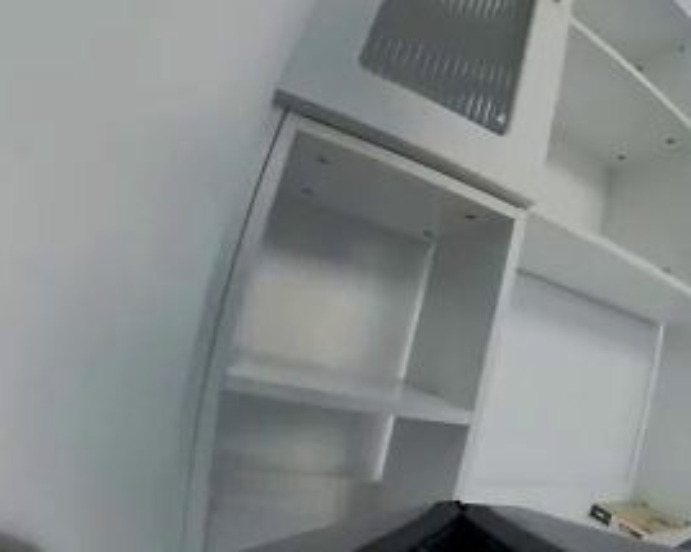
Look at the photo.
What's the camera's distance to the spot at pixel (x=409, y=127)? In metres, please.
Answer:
I'd estimate 0.364 metres.
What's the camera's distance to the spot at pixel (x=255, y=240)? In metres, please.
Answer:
I'd estimate 0.347 metres.
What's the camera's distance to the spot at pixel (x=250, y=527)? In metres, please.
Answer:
I'd estimate 0.485 metres.
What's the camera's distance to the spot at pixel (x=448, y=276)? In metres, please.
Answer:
I'd estimate 0.532 metres.
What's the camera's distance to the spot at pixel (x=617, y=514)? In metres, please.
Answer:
I'd estimate 0.599 metres.
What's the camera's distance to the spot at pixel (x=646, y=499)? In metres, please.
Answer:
I'd estimate 0.652 metres.
